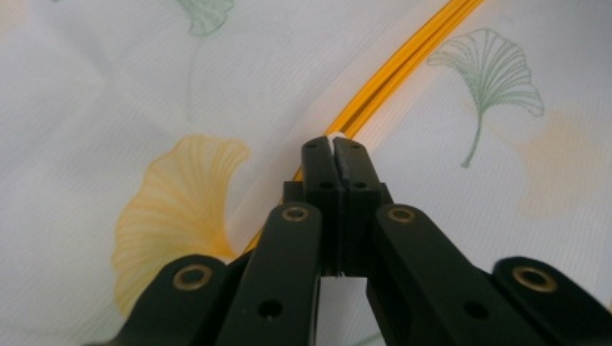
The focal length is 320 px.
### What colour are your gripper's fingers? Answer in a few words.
Black, with brass-coloured rings.

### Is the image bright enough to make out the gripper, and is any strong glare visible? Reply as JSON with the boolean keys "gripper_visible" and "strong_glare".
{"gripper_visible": true, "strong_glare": false}

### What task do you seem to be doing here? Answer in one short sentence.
I seem to be gripping or picking up a thin, cable-like item from a patterned surface.

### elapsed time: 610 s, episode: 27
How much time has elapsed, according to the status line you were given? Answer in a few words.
610 seconds

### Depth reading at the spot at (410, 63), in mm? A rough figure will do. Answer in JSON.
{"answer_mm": 133}

